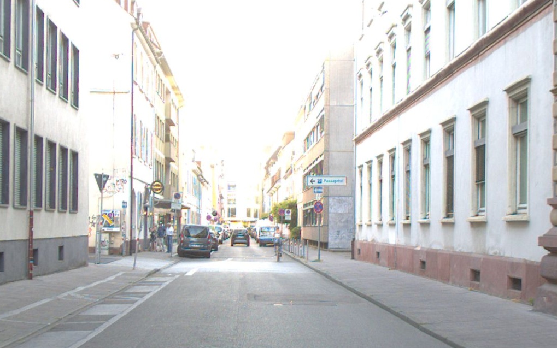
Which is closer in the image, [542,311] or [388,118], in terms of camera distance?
[542,311]

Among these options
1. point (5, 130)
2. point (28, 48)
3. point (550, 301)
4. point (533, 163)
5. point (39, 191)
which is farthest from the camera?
point (39, 191)

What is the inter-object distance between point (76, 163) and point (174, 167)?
4307cm

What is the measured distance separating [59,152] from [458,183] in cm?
1254

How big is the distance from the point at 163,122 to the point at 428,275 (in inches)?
1563

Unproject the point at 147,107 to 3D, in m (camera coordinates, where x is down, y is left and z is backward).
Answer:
(-3.82, 7.95, -54.08)

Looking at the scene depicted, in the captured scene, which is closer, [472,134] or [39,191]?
[472,134]

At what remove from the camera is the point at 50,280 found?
25.1 meters

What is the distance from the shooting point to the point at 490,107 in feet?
67.8

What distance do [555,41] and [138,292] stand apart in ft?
40.2

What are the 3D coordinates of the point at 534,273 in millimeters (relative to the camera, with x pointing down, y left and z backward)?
(1861, -4995, -17139)

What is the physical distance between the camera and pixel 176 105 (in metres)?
79.5

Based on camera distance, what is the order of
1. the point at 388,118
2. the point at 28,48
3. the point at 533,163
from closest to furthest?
1. the point at 533,163
2. the point at 28,48
3. the point at 388,118

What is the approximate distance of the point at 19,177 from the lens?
931 inches

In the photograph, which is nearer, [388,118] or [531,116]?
[531,116]

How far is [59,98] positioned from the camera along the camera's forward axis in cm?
2797

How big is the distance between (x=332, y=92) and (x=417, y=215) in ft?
113

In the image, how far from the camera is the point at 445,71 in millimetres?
24852

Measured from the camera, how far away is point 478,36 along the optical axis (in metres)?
22.2

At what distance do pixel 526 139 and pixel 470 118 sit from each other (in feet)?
11.2

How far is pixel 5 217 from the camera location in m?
21.6

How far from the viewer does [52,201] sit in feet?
90.3

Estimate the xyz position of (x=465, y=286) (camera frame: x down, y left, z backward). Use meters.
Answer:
(2.75, -4.77, -22.43)
